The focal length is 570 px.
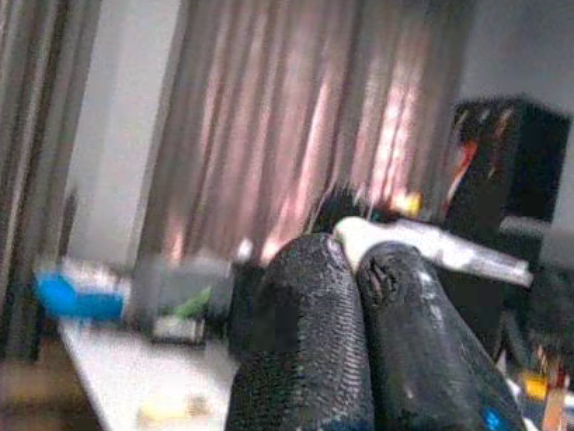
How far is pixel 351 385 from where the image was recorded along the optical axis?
0.198 ft

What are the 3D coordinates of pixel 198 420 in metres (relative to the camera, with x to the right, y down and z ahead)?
(-0.143, 0.333, 0.926)

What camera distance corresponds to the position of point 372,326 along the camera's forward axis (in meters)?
0.073

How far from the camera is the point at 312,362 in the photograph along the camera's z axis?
63 mm

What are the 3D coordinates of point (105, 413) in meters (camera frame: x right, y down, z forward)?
(-0.283, 0.311, 0.897)

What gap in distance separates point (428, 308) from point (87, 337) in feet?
4.046

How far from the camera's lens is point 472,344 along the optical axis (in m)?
0.073

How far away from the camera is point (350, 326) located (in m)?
0.068

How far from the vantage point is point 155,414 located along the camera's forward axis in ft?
2.954

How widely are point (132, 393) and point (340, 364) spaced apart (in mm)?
993

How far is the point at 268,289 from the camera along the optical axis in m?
0.078

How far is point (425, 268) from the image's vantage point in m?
0.086

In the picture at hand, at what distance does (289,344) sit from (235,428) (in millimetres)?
12

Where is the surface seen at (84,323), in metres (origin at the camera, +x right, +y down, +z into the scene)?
(-0.447, 0.241, 1.272)

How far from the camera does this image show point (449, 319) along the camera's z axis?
0.074 meters
